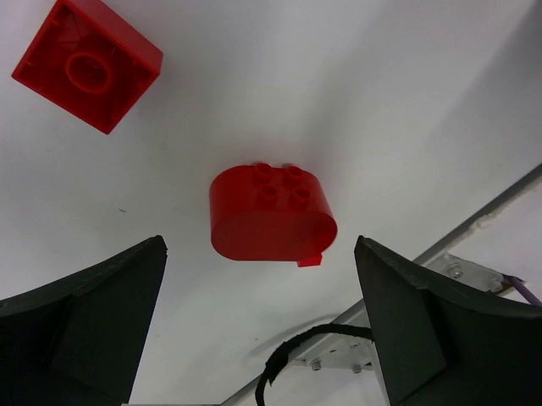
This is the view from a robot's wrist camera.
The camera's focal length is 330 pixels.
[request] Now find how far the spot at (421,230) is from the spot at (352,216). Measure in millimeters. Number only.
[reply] 59
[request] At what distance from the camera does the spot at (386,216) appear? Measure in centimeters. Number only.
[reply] 21.4
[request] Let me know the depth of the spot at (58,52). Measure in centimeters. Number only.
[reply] 10.0
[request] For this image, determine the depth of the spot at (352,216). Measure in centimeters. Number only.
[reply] 20.9
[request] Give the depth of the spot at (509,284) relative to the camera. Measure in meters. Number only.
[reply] 0.281
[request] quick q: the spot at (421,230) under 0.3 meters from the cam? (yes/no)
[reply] yes
